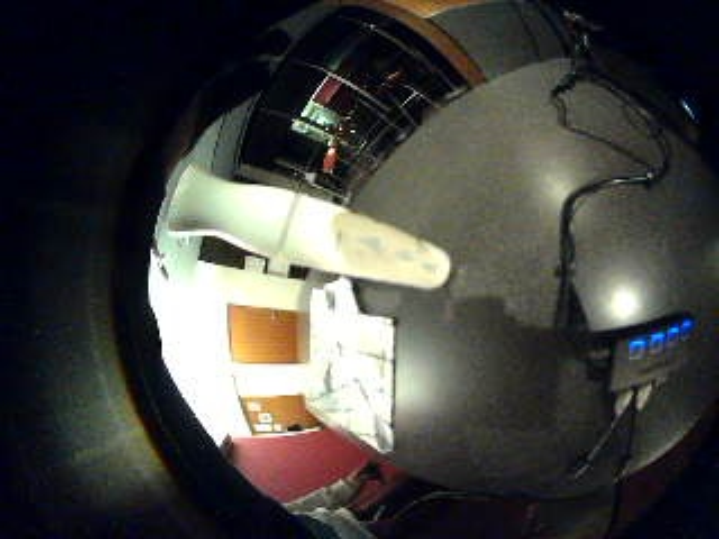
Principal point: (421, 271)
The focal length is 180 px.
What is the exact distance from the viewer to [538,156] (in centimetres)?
14.0

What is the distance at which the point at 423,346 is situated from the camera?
20.6cm

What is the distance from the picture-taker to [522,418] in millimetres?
109

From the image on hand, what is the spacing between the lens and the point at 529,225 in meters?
0.144

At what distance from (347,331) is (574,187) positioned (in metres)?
0.399

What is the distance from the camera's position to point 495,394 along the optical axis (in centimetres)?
13.4

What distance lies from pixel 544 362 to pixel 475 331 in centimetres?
7.2

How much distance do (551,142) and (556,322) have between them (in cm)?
17.9

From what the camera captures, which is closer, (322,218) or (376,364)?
(322,218)

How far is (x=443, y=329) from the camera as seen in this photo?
0.627ft

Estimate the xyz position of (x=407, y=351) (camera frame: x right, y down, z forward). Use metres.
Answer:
(-0.018, 0.102, 0.222)

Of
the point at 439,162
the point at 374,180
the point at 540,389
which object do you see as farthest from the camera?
the point at 374,180

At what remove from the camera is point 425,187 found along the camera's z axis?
257 millimetres

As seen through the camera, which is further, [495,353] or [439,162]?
[439,162]

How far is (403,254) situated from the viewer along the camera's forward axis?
6.11 inches

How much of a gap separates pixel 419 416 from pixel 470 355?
117 millimetres

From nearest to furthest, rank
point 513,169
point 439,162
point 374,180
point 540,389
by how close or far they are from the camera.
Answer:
point 540,389, point 513,169, point 439,162, point 374,180

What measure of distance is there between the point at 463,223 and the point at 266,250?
18.8cm

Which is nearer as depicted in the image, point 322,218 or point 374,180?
point 322,218

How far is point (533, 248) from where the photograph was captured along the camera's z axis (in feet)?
0.455

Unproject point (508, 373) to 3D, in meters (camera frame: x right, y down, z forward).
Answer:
(0.076, 0.088, 0.132)

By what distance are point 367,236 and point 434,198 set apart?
140 mm

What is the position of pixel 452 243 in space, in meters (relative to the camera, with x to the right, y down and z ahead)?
(0.035, -0.031, 0.204)
